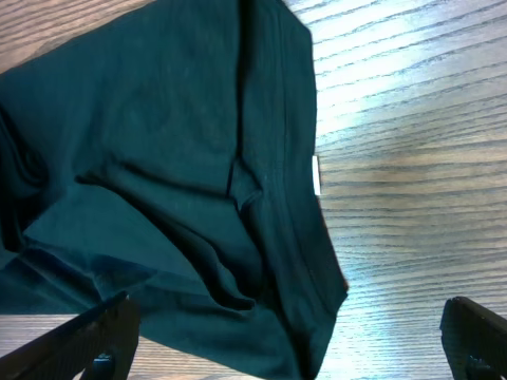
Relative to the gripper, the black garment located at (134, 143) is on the left.
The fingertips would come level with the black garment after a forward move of 16.4 cm.
